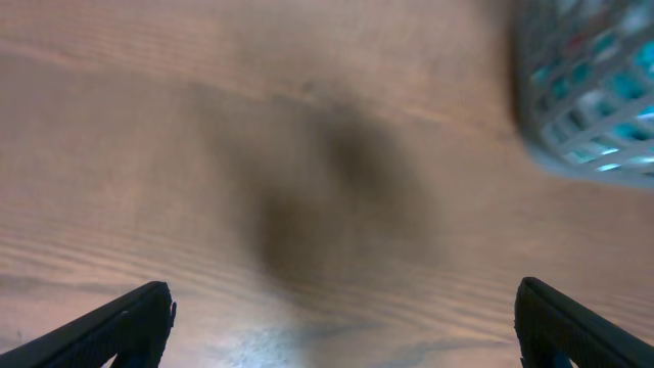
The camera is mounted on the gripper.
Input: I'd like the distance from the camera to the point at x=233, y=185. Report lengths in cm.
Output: 28.6 centimeters
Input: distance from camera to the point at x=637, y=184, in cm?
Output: 30.0 centimeters
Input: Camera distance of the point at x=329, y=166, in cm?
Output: 29.8 centimeters
